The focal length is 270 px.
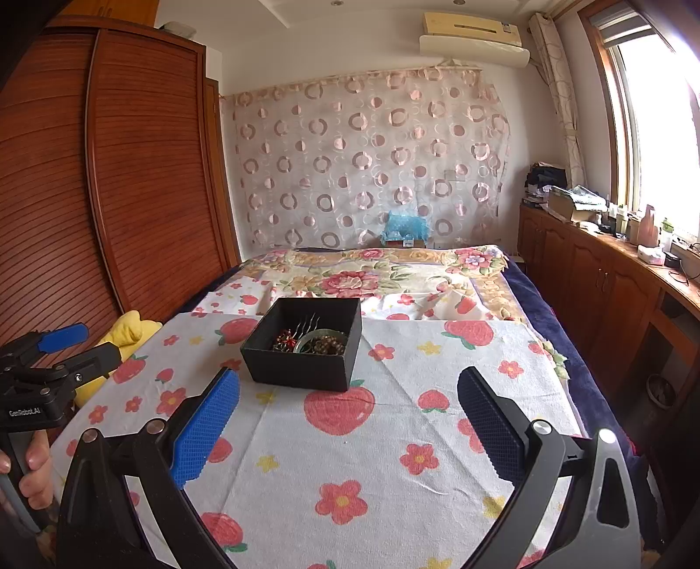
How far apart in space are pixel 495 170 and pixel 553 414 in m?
2.07

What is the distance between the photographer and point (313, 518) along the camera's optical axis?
166 mm

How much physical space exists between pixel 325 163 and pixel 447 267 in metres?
1.32

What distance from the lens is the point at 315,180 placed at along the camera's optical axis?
2032 mm

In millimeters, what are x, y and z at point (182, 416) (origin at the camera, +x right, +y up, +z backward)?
(-54, -39, -68)

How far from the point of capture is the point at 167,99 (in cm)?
77.0

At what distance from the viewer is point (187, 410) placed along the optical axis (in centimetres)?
7.2

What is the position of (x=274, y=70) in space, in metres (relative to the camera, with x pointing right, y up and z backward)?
(-0.636, 1.903, -1.630)

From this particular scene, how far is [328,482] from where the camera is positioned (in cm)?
19.9

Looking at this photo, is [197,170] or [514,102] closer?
[197,170]

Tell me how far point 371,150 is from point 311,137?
0.49m

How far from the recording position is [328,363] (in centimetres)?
28.2

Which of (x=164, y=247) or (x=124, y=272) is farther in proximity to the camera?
(x=164, y=247)

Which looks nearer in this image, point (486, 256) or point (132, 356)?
point (132, 356)

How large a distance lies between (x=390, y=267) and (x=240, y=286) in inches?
28.46

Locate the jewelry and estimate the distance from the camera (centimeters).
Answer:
[315,342], 34.2 centimeters

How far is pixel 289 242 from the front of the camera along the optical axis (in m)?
2.32

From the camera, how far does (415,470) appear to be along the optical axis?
201 millimetres
